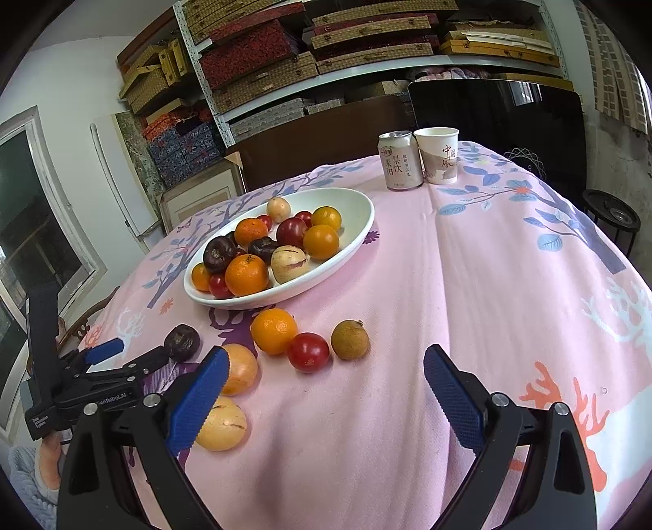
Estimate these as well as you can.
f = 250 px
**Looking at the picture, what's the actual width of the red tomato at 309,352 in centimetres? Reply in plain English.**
Around 3 centimeters, I'd say.

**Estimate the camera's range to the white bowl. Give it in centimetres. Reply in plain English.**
Its depth is about 32 centimeters.

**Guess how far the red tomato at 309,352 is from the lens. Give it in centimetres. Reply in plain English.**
It's 17 centimeters away.

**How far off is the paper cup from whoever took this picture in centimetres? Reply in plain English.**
That's 30 centimeters.

